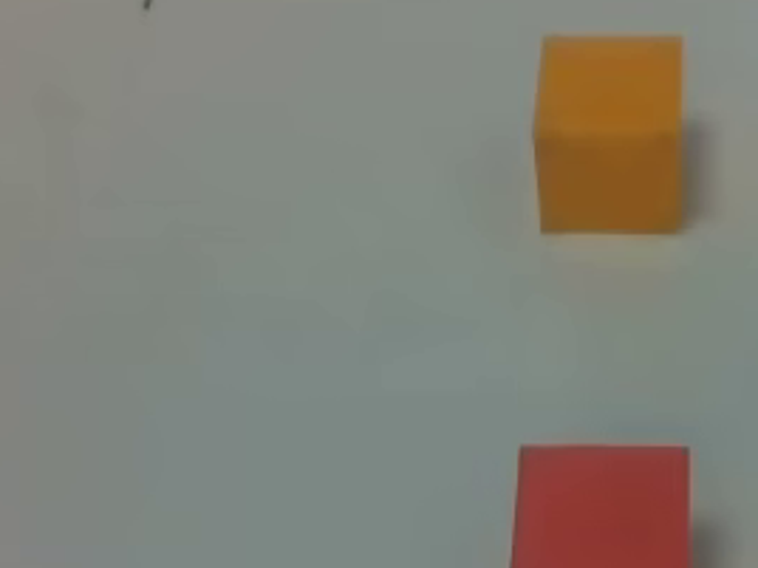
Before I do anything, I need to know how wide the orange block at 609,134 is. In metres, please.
0.041 metres.
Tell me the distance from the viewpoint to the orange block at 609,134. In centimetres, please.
47.5 centimetres.
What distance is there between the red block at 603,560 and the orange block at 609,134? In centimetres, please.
14.5 centimetres.
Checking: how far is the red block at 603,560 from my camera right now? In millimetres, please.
388 millimetres.
